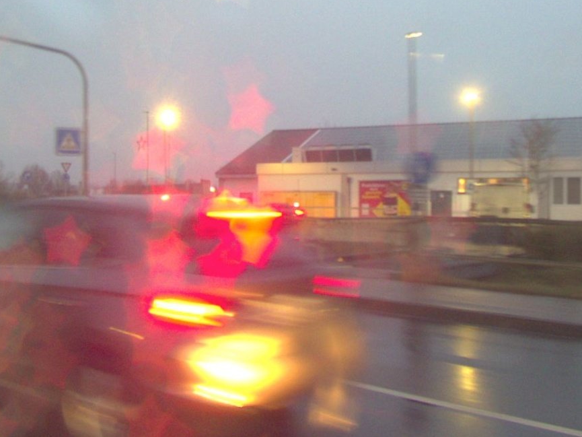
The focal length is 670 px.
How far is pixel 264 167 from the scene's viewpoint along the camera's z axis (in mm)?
56350

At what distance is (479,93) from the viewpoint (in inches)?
462

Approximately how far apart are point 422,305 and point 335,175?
34.6m

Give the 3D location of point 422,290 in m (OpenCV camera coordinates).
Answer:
(2.26, 1.21, 12.14)

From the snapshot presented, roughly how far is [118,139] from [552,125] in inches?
780

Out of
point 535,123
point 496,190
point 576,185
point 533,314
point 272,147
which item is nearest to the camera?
point 533,314

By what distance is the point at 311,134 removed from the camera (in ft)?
216

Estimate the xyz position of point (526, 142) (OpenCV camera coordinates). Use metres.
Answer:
(10.27, -3.30, 31.00)

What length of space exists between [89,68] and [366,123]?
10.7 meters

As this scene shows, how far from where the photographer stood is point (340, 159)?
47.9m

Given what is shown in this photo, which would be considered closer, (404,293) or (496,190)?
(404,293)

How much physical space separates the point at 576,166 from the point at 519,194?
1769 cm

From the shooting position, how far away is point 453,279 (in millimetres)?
11961

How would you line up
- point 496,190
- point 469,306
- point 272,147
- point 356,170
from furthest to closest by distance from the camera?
1. point 272,147
2. point 356,170
3. point 496,190
4. point 469,306

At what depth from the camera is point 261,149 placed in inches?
2455

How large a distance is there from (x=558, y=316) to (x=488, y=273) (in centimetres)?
648

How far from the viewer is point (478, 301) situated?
35.5 ft

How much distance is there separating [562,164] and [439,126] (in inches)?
1283

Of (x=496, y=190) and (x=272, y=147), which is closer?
(x=496, y=190)

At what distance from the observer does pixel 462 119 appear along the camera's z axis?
1191cm

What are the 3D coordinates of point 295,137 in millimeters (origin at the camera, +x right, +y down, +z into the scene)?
(276, -7783, 65779)

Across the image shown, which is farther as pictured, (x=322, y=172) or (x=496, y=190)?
(x=322, y=172)

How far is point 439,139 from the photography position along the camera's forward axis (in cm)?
1204
